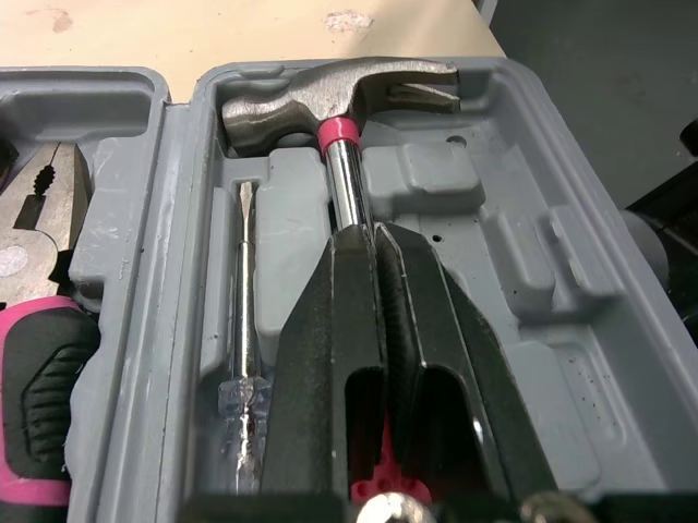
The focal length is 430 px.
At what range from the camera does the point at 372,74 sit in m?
0.142

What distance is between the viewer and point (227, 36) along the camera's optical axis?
0.693ft

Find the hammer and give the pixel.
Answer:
(327, 98)

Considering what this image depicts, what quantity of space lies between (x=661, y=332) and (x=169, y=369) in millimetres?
109

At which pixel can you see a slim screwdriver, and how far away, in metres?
[244, 283], 0.105 metres

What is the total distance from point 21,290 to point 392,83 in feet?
0.407

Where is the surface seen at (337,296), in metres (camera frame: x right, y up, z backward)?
(-0.002, -0.006, -0.073)

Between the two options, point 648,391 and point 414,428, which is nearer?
point 414,428

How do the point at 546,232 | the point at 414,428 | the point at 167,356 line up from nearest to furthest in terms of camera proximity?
the point at 414,428, the point at 167,356, the point at 546,232

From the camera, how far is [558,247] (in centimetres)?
11.6

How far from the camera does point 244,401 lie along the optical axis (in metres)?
0.091

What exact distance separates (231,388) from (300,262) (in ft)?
0.111

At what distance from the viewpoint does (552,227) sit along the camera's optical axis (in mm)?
121

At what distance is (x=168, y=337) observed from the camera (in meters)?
0.093

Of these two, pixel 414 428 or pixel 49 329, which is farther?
pixel 49 329

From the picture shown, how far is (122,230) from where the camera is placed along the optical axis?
11.6 centimetres

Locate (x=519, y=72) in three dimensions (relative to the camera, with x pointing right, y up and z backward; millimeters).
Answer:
(62, 68, -153)

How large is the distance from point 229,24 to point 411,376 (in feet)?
0.723

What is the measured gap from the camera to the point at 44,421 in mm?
86
